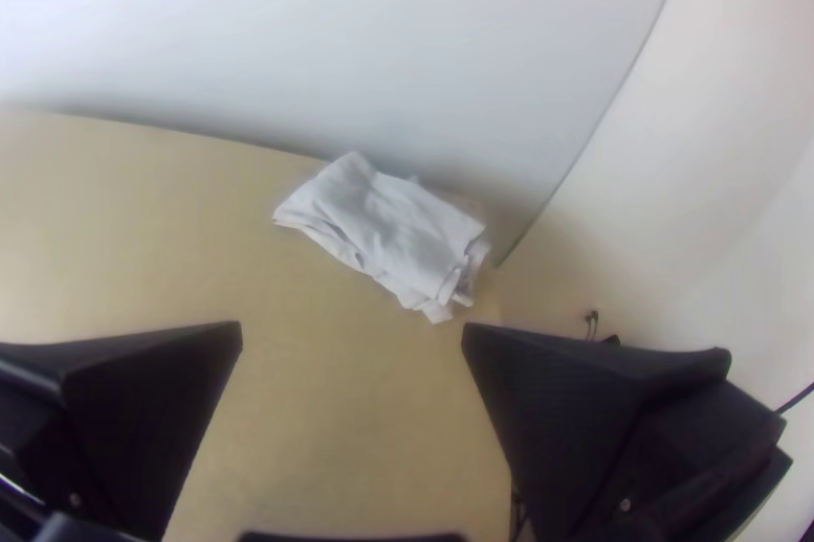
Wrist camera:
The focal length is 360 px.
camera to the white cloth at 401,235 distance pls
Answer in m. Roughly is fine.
approx. 0.47 meters
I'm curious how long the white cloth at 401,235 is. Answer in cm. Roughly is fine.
approx. 26 centimeters
